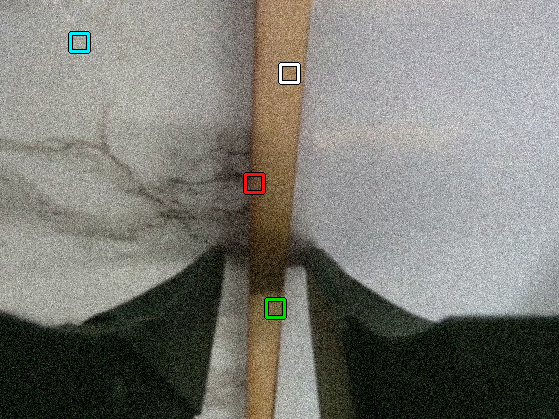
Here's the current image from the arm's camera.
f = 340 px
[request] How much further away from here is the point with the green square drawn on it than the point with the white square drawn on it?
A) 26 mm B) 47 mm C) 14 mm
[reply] B
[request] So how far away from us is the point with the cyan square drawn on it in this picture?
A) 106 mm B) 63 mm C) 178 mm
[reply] A
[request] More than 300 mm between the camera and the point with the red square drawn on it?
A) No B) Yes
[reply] A
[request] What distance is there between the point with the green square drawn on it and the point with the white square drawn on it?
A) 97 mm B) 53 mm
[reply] A
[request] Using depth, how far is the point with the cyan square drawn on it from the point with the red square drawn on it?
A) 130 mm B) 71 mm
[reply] B
